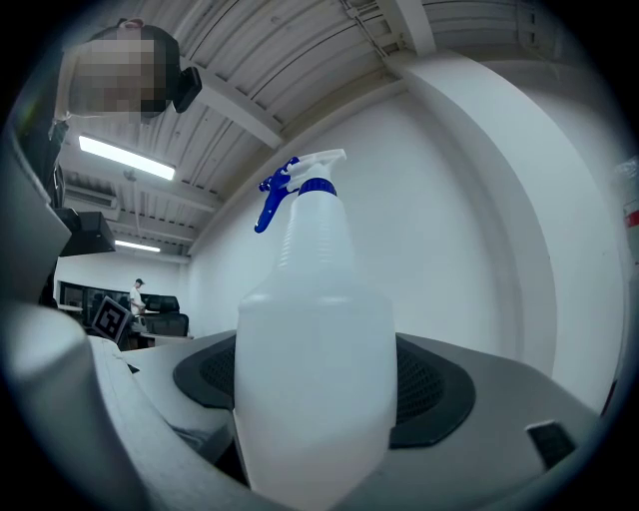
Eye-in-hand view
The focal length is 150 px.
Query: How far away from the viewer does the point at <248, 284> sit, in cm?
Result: Around 177.7 centimetres.
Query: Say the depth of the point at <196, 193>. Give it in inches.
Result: Somewhere near 96.1 inches.
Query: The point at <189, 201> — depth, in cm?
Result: Looks like 234.0 centimetres.
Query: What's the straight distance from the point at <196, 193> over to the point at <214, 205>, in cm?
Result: Somewhere around 45.1 centimetres.
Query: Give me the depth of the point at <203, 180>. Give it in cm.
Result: 233.9 centimetres, roughly.
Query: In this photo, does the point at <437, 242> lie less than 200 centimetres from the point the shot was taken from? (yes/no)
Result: yes
